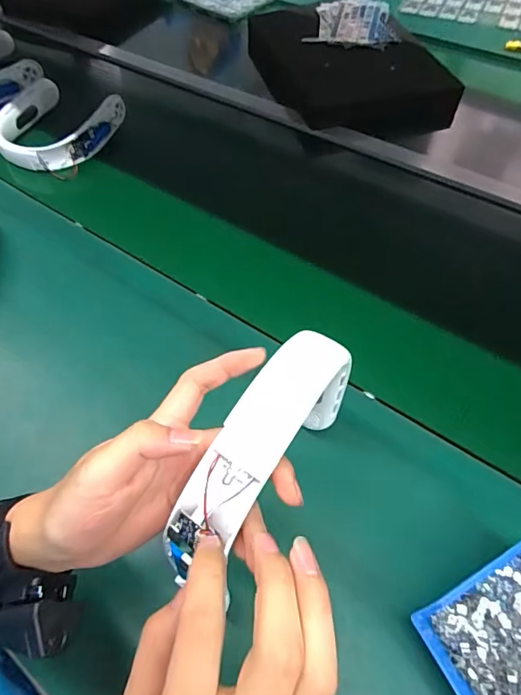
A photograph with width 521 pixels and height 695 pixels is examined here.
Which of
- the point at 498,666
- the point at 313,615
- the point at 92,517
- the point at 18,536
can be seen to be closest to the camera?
the point at 313,615

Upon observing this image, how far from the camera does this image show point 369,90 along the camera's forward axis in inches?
34.27

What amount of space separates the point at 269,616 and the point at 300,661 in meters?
0.021

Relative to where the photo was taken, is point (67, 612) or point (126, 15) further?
point (126, 15)

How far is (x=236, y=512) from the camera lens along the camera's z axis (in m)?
0.290

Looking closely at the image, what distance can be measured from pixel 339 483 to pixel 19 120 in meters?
0.832

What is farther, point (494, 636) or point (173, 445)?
point (494, 636)

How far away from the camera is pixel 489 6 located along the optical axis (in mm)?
1134

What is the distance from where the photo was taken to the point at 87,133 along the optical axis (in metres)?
0.755

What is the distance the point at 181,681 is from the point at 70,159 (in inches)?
31.34

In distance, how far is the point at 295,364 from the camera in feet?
1.045

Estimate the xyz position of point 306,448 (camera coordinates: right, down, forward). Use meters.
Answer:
(0.047, 0.106, 0.489)

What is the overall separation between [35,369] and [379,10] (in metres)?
1.041

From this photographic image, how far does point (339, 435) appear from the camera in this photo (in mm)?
489

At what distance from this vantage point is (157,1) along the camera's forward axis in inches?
45.18

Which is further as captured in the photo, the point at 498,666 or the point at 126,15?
the point at 126,15

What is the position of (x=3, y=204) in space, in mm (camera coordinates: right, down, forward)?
(-410, -228, 691)

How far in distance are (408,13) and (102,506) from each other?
4.337 feet

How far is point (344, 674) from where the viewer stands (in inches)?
15.31

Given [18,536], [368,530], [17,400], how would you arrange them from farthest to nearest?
[17,400], [368,530], [18,536]

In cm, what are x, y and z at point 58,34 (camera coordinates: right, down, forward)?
(-50.4, -78.1, 106.9)

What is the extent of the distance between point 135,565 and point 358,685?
21.6 cm

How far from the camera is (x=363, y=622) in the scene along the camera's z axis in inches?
16.11
